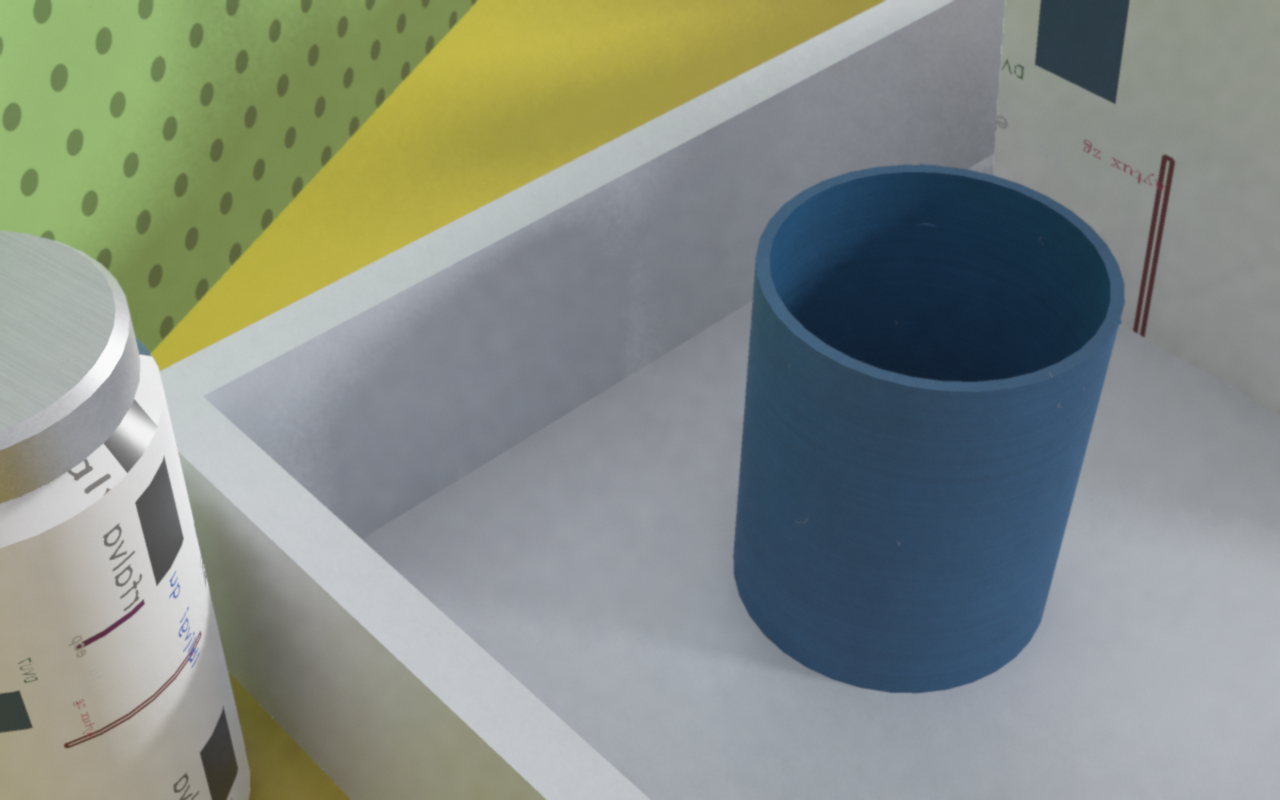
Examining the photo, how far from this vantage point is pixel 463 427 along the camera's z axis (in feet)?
1.506

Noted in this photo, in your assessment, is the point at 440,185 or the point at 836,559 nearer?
the point at 836,559

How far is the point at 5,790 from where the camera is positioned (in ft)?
1.075

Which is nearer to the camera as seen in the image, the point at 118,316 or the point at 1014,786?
the point at 118,316

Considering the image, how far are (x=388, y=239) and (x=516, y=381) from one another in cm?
11.0

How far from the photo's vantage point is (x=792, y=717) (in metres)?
0.412

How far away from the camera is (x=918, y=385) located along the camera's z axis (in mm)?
353

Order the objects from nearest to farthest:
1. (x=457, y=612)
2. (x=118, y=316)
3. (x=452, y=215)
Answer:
(x=118, y=316) < (x=457, y=612) < (x=452, y=215)

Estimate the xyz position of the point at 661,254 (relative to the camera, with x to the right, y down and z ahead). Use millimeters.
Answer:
(6, -40, 482)

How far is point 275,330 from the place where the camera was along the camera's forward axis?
40.3 centimetres

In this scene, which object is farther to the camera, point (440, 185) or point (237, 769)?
point (440, 185)

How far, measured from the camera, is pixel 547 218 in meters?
0.439

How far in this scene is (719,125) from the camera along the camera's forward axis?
470mm

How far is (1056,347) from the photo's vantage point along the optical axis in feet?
1.363

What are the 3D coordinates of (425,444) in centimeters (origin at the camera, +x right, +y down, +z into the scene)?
(-5.6, 1.2, 45.1)

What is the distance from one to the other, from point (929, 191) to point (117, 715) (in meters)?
0.218

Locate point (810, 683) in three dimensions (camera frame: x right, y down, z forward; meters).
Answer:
(0.041, 0.069, 0.420)

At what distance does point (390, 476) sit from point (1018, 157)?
0.210m

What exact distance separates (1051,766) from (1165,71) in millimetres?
182

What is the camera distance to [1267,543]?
0.457 metres

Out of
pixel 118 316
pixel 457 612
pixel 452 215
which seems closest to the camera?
pixel 118 316

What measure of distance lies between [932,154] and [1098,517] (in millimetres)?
150

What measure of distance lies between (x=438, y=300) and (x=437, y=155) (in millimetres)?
174
